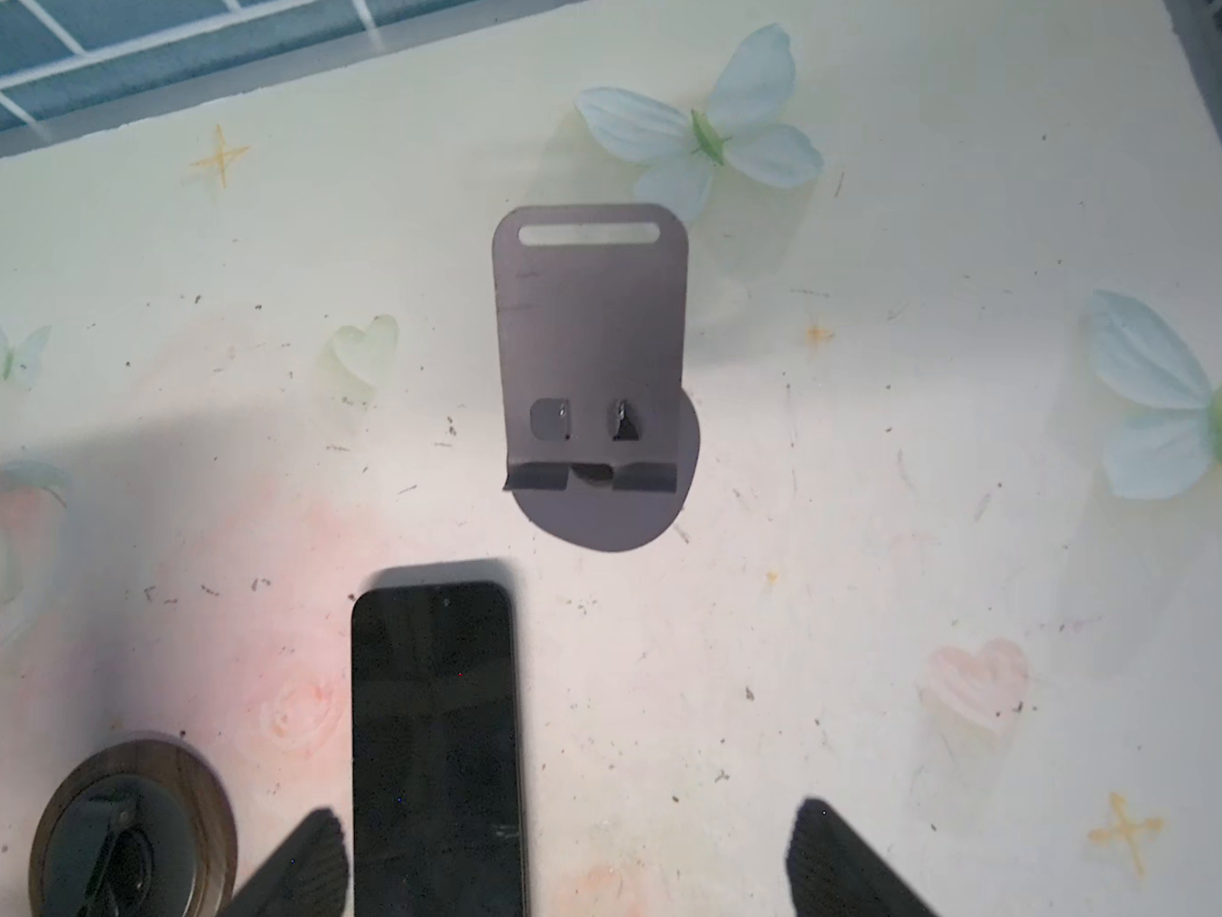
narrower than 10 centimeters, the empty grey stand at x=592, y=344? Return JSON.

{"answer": true}

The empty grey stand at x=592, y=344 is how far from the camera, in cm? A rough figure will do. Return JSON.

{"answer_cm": 20}

